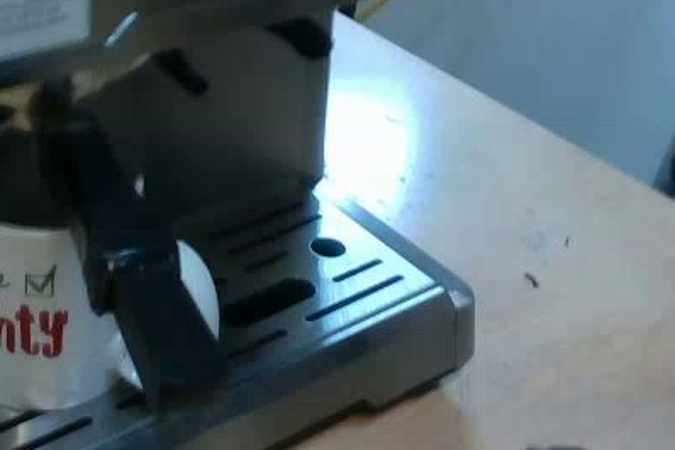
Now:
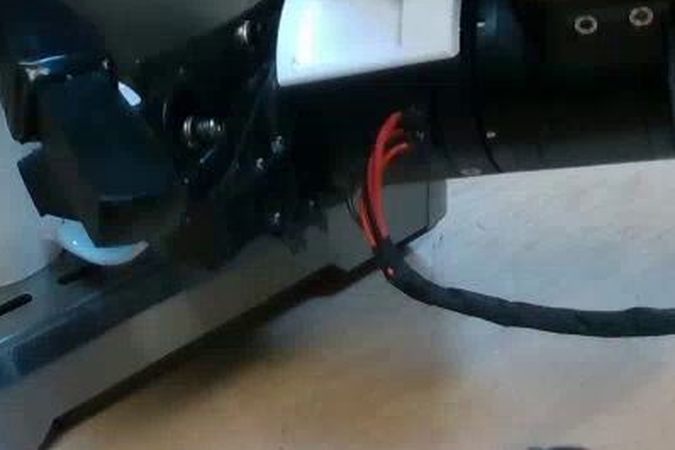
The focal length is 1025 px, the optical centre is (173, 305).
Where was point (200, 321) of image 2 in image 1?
[242, 448]
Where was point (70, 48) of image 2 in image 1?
[144, 242]
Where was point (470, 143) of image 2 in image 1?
moved
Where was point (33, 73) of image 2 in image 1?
[112, 265]
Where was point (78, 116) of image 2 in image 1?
[149, 303]
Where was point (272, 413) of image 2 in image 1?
out of view
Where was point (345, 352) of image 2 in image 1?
out of view
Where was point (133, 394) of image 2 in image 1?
out of view
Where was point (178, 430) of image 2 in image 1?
out of view
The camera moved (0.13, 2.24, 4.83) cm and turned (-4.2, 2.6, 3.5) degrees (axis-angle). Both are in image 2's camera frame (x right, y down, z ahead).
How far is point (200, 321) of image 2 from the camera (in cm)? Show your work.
Match in image 1: (242, 448)
Lens distortion: small
Without the rotation = (242, 448) rotated by (4.2, -2.6, -3.5) degrees = (201, 369)
Shift in y = 369 - 321 = 48 px
Pixels from centre = 369 - 305 = 64 px
Depth = (focal length · move down - pixels from centre · move ahead) / shift = (1025 · 2.24 - 64 · 4.83) / 48 = (2296 - 309.12) / 48 = 1986.88 / 48 = 41.4 cm
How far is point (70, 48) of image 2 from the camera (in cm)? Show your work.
Match in image 1: (144, 242)
Lens distortion: small
Without the rotation = (144, 242) rotated by (4.2, -2.6, -3.5) degrees = (91, 169)
Shift in y = 169 - 48 = 121 px
Pixels from centre = 169 - 305 = -136 px
Depth = (focal length · move down - pixels from centre · move ahead) / shift = (1025 · 2.24 - (-136) · 4.83) / 121 = (2296 - (-656.88)) / 121 = 2952.88 / 121 = 24.4 cm
